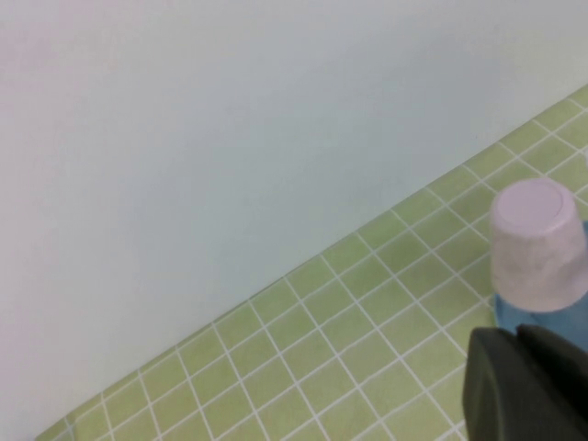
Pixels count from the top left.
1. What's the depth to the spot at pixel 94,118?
~386 mm.
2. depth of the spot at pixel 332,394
~509 mm.
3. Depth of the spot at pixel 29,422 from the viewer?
~535 mm.
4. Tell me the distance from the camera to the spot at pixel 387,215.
~608 mm.
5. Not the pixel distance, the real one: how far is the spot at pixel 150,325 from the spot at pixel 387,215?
~271 mm.
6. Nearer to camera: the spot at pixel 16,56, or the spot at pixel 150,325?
The spot at pixel 16,56.
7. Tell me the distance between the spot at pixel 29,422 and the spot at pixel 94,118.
~322 mm.
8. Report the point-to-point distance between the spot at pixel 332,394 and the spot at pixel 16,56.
~366 mm.
